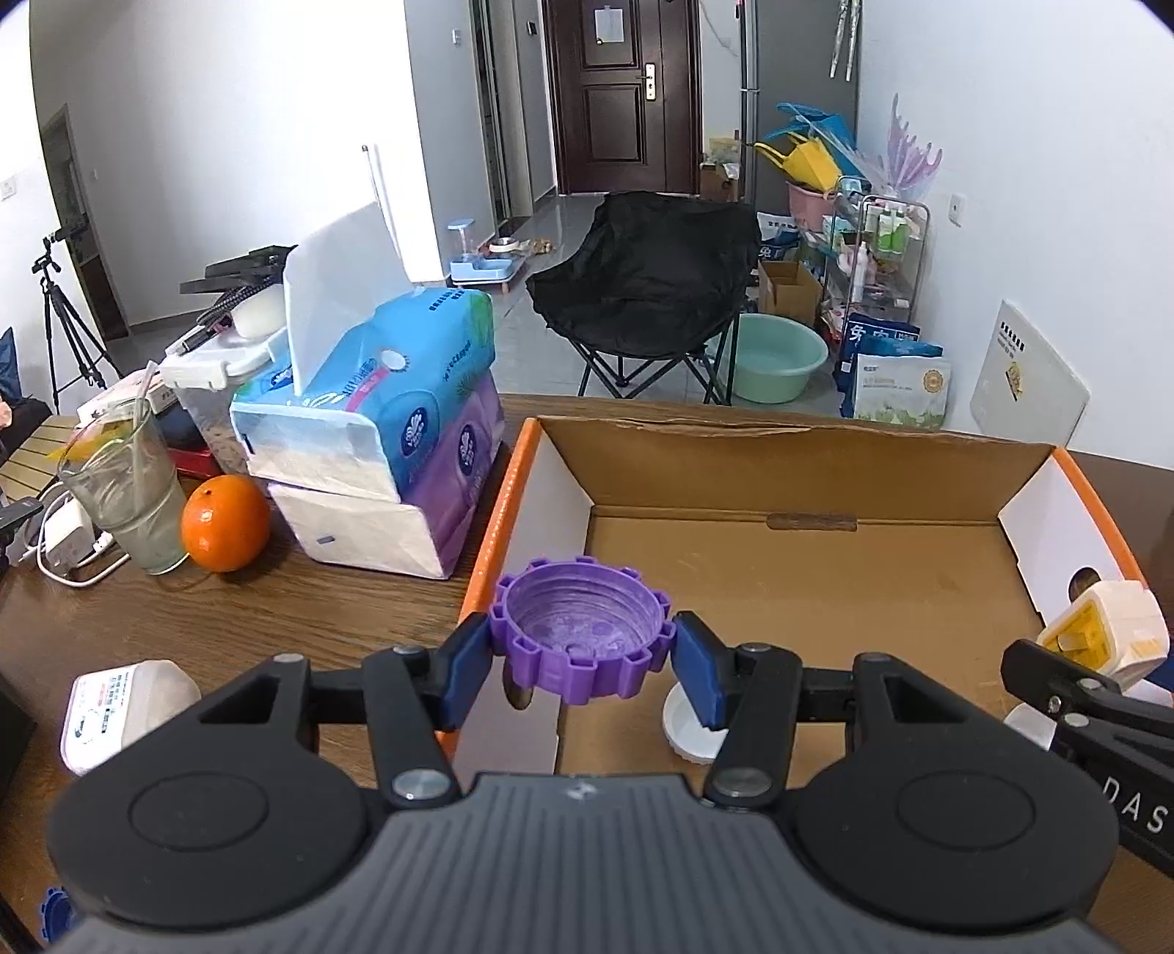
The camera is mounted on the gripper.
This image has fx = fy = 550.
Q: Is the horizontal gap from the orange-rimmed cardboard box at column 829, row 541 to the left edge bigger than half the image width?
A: Yes
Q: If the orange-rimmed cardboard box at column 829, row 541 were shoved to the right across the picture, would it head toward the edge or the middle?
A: The edge
